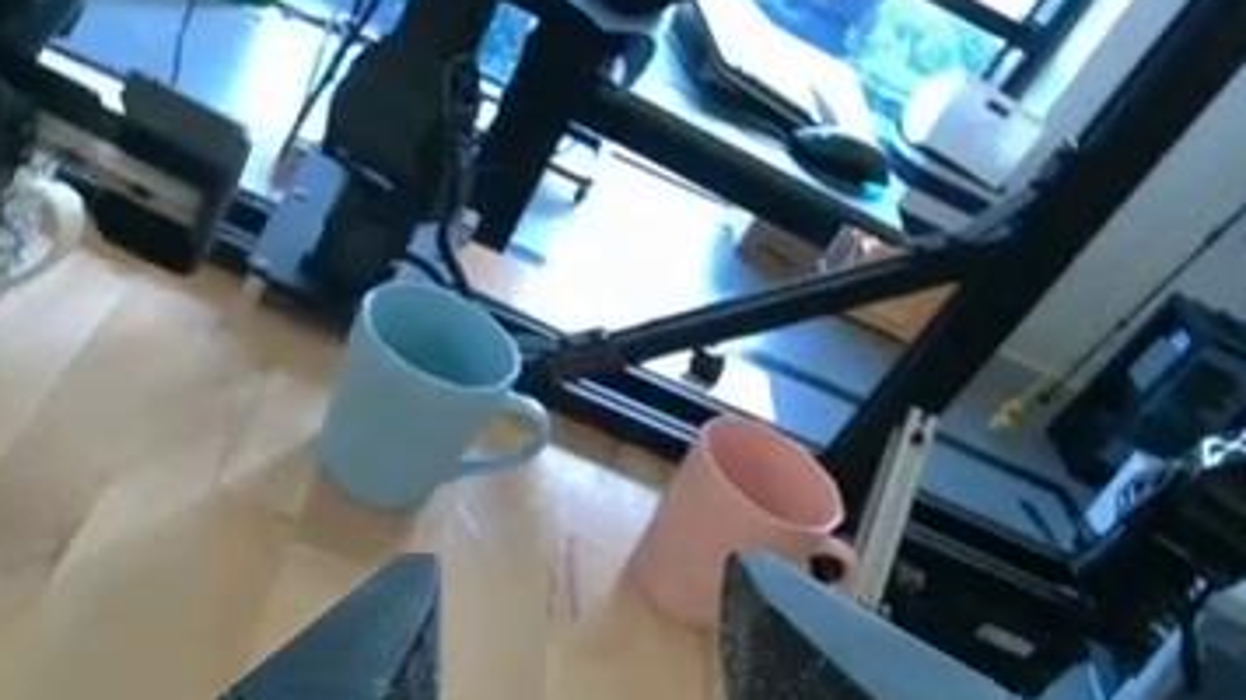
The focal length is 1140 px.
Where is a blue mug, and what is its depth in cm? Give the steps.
Position in the image: (428, 383)
Endpoints: (322, 428), (516, 348)
Apparent size = √((516 − 322)² + (428 − 348)²) = 210 px
True size ≈ 11.3 cm
Depth = focal length × true size ÷ apparent size = 1140 × 11.3 ÷ 210 = 61.3 cm
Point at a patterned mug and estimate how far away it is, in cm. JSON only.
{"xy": [22, 243], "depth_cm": 56.7}
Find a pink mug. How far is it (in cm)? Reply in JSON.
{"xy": [785, 519], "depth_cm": 65.2}
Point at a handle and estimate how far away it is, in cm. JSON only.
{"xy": [488, 460], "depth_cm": 62.4}
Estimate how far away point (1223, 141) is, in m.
3.286
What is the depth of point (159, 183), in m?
0.298
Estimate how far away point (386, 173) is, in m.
0.673
